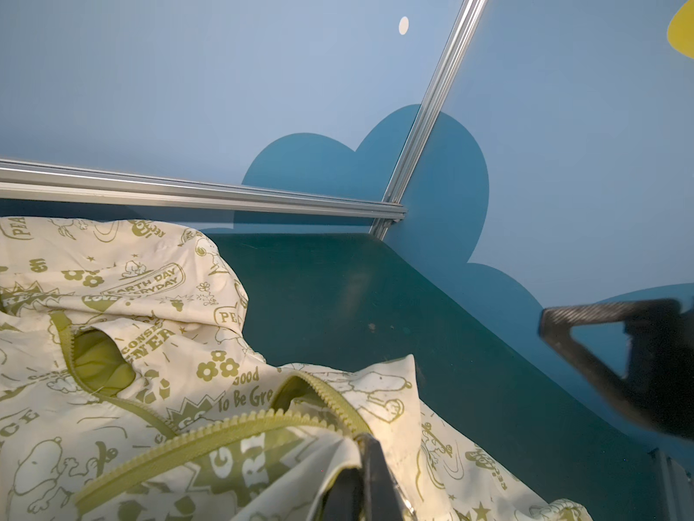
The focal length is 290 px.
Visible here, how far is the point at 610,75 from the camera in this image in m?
0.52

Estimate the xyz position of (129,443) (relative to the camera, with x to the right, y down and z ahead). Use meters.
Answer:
(-0.141, 0.111, 0.186)

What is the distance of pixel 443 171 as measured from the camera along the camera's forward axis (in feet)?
2.36

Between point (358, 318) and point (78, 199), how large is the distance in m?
0.38

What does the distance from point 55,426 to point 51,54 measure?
1.118 ft

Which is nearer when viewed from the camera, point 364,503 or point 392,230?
point 364,503

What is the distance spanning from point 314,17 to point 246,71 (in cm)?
12.9

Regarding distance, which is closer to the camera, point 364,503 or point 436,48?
point 364,503

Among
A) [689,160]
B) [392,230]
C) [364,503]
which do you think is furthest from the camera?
[392,230]

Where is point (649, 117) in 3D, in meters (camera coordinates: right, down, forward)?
(0.501, -0.219, 0.486)

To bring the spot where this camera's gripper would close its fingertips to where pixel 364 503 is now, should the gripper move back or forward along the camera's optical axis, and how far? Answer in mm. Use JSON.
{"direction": "back", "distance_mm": 24}

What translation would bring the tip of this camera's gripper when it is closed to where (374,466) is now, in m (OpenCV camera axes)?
(0.005, -0.007, -0.014)

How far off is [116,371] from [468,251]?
664 mm

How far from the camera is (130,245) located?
351 millimetres

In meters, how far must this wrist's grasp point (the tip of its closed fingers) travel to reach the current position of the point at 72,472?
0.19

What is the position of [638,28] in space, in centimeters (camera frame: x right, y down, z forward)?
(47.7, -35.1, 49.4)

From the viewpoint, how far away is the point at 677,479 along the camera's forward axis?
0.42 m

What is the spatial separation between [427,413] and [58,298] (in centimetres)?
38.2

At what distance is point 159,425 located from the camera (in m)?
0.20

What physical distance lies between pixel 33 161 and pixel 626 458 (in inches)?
35.41

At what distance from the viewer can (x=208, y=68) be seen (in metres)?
0.41

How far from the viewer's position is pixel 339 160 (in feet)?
2.08

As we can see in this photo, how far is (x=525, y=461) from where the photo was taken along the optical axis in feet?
1.13

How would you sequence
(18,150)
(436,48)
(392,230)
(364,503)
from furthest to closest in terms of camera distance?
(392,230)
(436,48)
(18,150)
(364,503)

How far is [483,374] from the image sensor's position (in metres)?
0.47

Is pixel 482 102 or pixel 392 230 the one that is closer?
pixel 482 102

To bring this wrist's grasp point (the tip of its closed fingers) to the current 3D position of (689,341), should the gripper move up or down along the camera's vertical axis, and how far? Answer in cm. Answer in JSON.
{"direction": "up", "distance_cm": 2.3}
